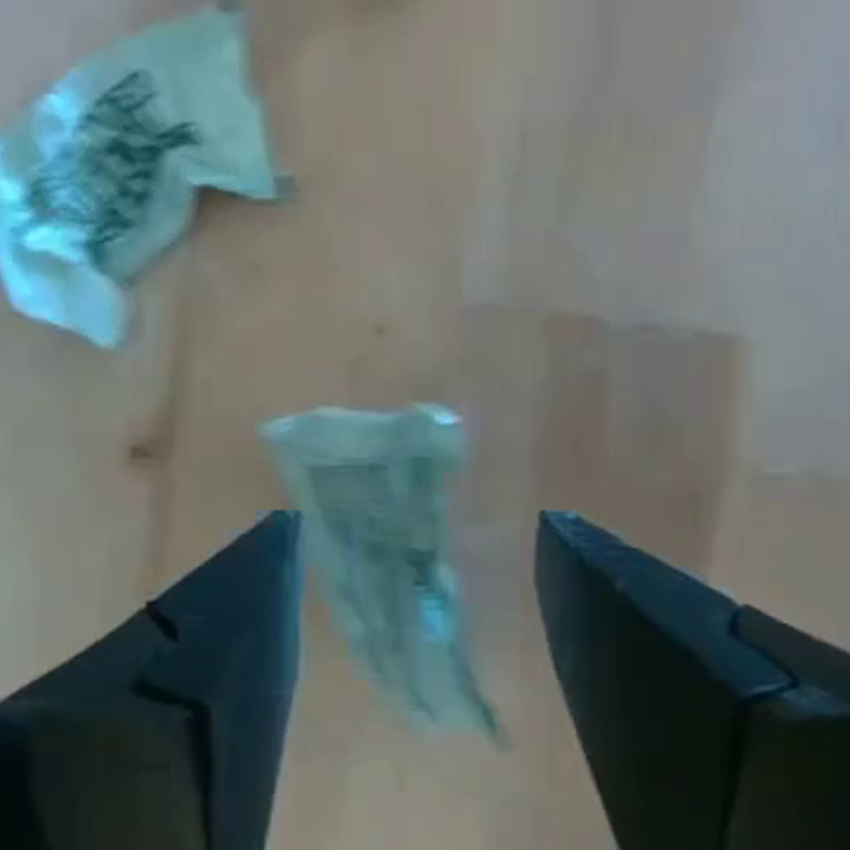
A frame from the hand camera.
Does the crinkled green-and-white wrapper located at (145, 128) lie on the left-hand or right-hand side of the gripper?
Answer: left
As seen by the hand camera, should the hand move up or down to line up on the crinkled green-and-white wrapper located at (145, 128)?
Answer: up
Depth of the crinkled green-and-white wrapper located at (145, 128) from the viewer? (Unit: millimeters) Leave out the unit.
Answer: 120
